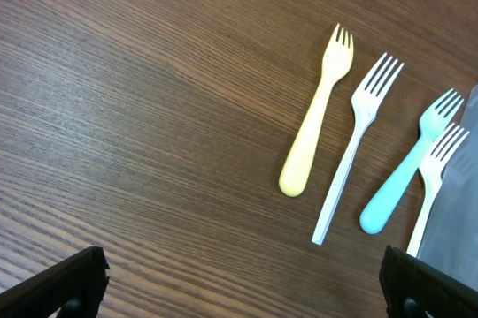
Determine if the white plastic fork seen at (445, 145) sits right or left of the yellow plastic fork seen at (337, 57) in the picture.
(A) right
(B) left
A
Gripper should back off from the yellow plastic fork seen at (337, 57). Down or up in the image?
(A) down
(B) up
A
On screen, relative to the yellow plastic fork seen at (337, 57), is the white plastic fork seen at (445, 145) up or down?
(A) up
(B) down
B
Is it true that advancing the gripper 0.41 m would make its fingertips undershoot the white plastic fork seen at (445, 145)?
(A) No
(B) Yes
A
